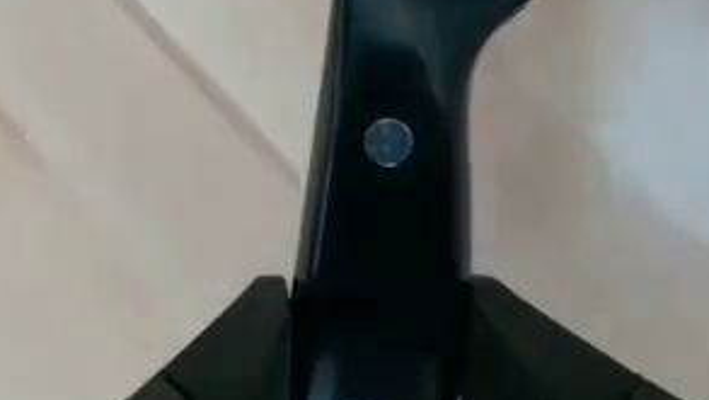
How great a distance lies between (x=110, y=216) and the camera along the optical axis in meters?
0.173

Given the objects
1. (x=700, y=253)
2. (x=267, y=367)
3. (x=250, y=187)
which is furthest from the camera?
(x=250, y=187)

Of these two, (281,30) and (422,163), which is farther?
(281,30)

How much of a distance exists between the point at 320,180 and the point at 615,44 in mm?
80

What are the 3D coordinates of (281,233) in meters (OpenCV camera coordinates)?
(-0.015, 0.007, 0.161)

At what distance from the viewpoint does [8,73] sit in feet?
0.615

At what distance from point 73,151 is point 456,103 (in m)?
0.115

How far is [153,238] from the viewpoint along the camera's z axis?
0.169 m

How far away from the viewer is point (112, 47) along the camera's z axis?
7.10 inches

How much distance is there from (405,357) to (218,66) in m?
0.097

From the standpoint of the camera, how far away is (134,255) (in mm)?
170

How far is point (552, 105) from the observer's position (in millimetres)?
151

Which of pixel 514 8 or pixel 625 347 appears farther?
pixel 625 347

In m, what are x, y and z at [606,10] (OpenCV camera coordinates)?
(0.047, -0.036, 0.151)

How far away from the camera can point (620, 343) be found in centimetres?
14.1

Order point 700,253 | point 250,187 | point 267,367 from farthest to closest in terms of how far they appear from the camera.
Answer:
1. point 250,187
2. point 700,253
3. point 267,367

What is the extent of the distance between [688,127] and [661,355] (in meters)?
0.040

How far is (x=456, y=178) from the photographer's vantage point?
0.312 ft

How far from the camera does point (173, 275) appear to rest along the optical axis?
0.166m

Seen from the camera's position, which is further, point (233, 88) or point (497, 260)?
point (233, 88)

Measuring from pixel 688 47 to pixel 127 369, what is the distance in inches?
5.04

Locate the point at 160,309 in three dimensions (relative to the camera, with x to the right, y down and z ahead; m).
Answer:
(-0.042, 0.023, 0.166)

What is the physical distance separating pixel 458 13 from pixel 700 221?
0.241 feet
